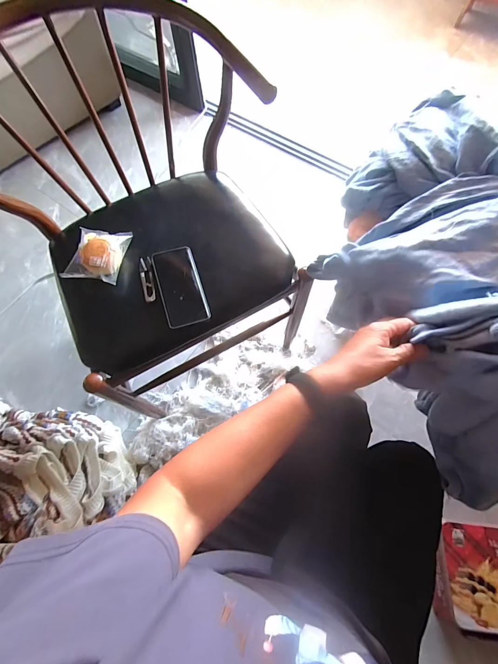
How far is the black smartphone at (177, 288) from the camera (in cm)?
59.2
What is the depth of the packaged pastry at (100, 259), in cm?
59.2
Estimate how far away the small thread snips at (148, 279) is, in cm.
59.8
